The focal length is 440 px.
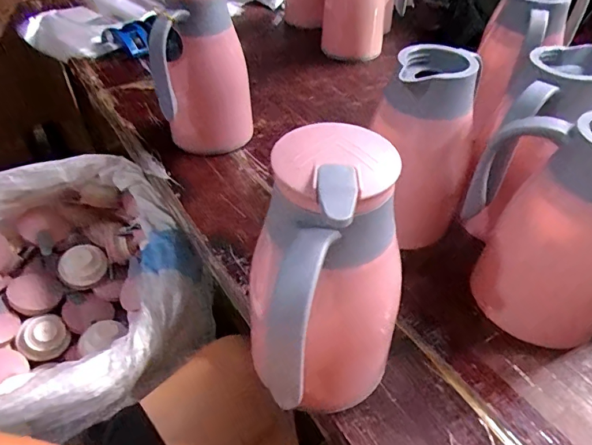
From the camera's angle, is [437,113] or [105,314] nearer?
[437,113]

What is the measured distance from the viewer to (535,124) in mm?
406

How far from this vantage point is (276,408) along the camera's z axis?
23.35 inches

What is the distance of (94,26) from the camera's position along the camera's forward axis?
1.373 m

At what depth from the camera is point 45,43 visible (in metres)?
1.293

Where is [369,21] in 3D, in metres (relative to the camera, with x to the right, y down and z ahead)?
(0.166, -0.453, 0.994)

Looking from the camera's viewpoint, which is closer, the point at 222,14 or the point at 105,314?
the point at 222,14

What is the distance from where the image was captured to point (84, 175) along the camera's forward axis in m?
0.787

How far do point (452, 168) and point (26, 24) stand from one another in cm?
133.8

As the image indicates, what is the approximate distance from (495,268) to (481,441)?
180 mm

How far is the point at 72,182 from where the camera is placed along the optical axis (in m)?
0.789

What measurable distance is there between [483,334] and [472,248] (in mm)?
133

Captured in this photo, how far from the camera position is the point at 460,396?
0.438 m

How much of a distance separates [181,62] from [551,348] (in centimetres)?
62.2

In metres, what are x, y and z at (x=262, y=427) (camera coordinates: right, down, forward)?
(-0.045, 0.276, 0.590)

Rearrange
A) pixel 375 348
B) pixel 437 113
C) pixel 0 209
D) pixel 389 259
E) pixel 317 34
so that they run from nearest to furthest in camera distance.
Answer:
1. pixel 389 259
2. pixel 375 348
3. pixel 437 113
4. pixel 0 209
5. pixel 317 34

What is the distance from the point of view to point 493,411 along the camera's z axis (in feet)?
1.400

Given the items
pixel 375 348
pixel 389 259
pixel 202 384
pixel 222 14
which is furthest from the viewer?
pixel 222 14

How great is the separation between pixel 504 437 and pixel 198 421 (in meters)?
0.358

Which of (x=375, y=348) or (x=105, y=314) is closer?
(x=375, y=348)

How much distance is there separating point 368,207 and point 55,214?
0.778m

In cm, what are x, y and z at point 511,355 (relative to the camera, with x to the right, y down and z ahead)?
(23.1, 14.2, 47.1)

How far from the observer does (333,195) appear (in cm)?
26.1
